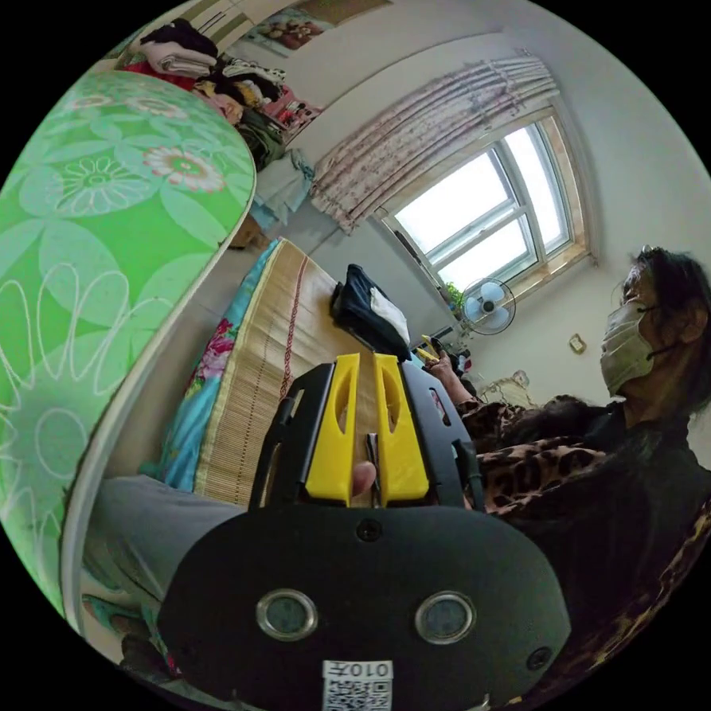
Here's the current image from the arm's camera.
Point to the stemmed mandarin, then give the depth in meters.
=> I don't see a stemmed mandarin.
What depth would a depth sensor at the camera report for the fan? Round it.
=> It's roughly 1.7 meters from the lens.
